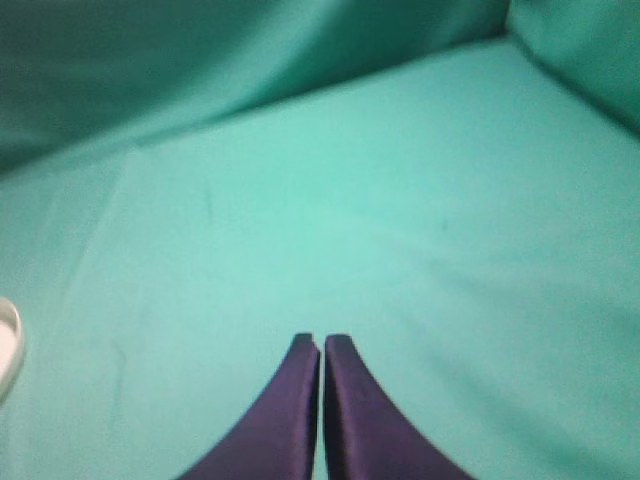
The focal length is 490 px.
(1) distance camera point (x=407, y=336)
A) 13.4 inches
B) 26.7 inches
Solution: A) 13.4 inches
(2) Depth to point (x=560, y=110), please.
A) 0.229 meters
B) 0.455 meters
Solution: B) 0.455 meters
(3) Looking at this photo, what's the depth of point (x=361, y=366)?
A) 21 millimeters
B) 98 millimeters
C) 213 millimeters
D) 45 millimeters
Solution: B) 98 millimeters
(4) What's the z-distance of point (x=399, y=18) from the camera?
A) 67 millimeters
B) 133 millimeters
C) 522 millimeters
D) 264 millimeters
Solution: C) 522 millimeters
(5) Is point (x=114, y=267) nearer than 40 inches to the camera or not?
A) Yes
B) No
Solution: A) Yes
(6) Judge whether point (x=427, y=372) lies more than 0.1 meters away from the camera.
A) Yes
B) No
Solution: A) Yes
